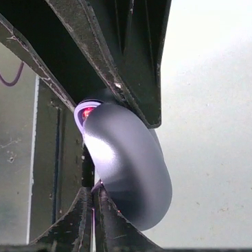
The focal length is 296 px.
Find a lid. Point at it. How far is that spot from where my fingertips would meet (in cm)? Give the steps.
Where the fingertips would meet: pixel (94, 194), depth ~ 14.9 cm
Lid: pixel (132, 172), depth ~ 11.5 cm
Forward = object depth - fingertip depth = 11.5 - 14.9 = -3.4 cm
Right of the fingertips ~ 1.5 cm
Down from the fingertips ~ -1.2 cm
Distance = sqrt(forward**2 + right**2 + down**2) = sqrt((-3.4)**2 + 1.5**2 + (-1.2)**2) = 3.9 cm
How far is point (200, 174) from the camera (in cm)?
34.8
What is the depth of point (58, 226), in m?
0.094
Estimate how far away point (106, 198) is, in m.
0.123
